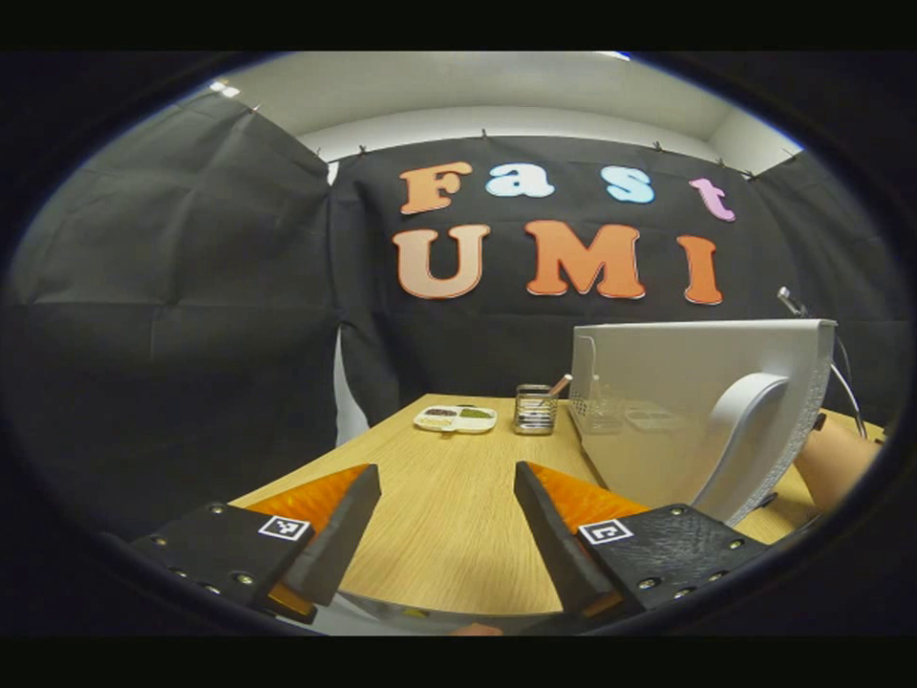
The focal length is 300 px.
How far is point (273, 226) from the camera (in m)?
0.826
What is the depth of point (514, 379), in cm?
93.8
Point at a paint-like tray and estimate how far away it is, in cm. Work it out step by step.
Pixel: (443, 419)
Endpoints: (416, 417), (496, 421)
Span in the image = sqrt((496 - 416)^2 + (421 - 417)^2) = 80 px
Physical span ≈ 17.1 cm
Distance = focal length * physical span / span in the image = 300 * 17.1 / 80 = 64.1 cm
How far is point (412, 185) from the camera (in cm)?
101.1
